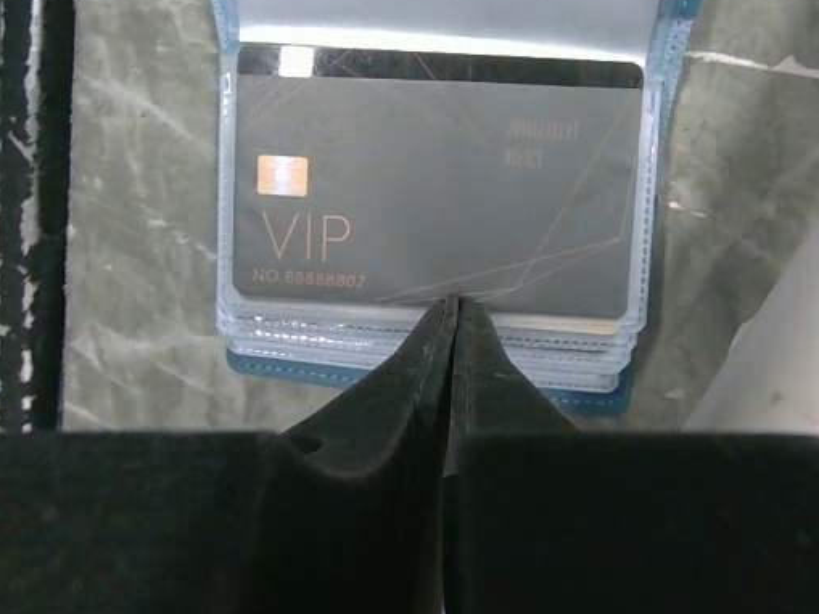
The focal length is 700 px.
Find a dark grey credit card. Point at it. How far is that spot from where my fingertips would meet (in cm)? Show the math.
Where the fingertips would meet: pixel (457, 317), depth ~ 14.9 cm
Dark grey credit card: pixel (435, 167), depth ~ 14.9 cm
Ahead = object depth - fingertip depth = 14.9 - 14.9 = 0.0 cm
Right of the fingertips ~ -0.5 cm
Down from the fingertips ~ -3.2 cm
Total distance = sqrt(ahead**2 + right**2 + down**2) = sqrt(0.0**2 + (-0.5)**2 + (-3.2)**2) = 3.2 cm
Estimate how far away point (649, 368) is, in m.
0.178
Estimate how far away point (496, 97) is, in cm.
14.7
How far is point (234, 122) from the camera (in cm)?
15.0
